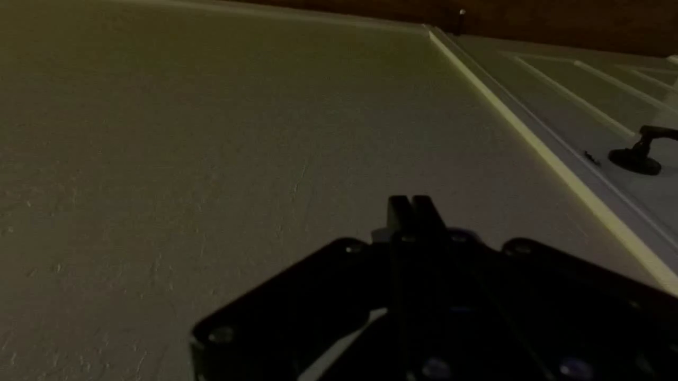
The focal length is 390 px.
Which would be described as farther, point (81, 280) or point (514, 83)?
point (514, 83)

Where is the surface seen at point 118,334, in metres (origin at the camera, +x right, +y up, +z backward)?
(-0.137, -0.088, -0.239)

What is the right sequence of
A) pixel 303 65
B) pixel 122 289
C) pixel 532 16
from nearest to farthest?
1. pixel 122 289
2. pixel 303 65
3. pixel 532 16

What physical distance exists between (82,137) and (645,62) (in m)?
1.475

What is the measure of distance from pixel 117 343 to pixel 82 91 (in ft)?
1.376

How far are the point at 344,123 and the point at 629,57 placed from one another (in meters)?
1.184

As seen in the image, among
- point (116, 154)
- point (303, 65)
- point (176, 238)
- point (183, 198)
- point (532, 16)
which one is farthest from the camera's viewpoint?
point (532, 16)

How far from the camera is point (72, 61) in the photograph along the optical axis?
1.989 ft

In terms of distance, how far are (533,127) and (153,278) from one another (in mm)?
544

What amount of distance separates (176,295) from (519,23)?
1332 mm

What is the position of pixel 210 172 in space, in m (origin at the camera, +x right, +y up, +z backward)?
(-0.135, 0.020, -0.400)

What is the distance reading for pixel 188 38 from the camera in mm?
800

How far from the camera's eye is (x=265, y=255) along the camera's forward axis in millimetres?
311

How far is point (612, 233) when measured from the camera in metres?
0.400

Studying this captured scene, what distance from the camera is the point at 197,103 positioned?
1.749ft

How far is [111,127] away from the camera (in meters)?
0.450

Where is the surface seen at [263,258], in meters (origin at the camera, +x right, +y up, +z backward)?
(-0.062, -0.053, -0.309)

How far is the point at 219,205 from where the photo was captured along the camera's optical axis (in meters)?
0.359

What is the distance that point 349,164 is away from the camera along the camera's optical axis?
1.479 ft

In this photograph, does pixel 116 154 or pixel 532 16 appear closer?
pixel 116 154

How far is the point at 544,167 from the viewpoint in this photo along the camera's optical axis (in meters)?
0.507

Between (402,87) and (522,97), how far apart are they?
229mm

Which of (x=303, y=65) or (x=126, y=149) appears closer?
(x=126, y=149)
